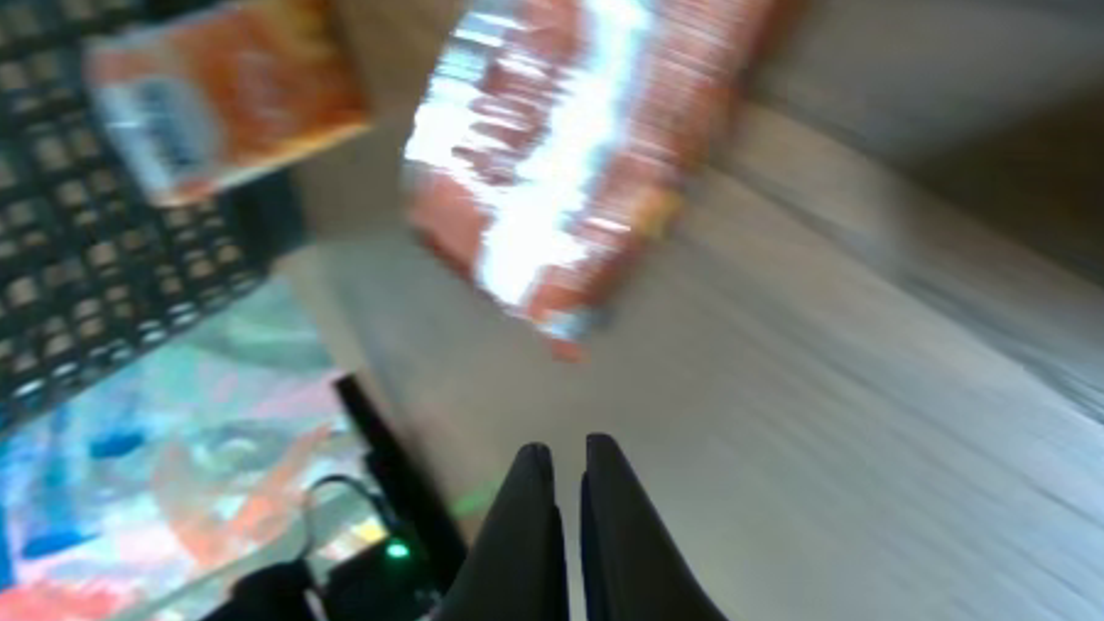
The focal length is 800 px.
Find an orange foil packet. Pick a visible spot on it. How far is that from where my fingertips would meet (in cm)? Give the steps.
Where the fingertips would meet: pixel (543, 505), depth ≈ 9.5 cm
Orange foil packet: pixel (222, 89), depth ≈ 25.3 cm
Ahead = object depth - fingertip depth = 25.3 - 9.5 = 15.8 cm
Right of the fingertips ≈ -10.3 cm
Down from the fingertips ≈ -7.4 cm
Straight-line distance = √(ahead² + right² + down²) = √(15.8² + (-10.3)² + (-7.4)²) = 20.3 cm
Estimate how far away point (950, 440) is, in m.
0.096
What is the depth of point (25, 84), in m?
0.422
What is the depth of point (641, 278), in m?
0.149
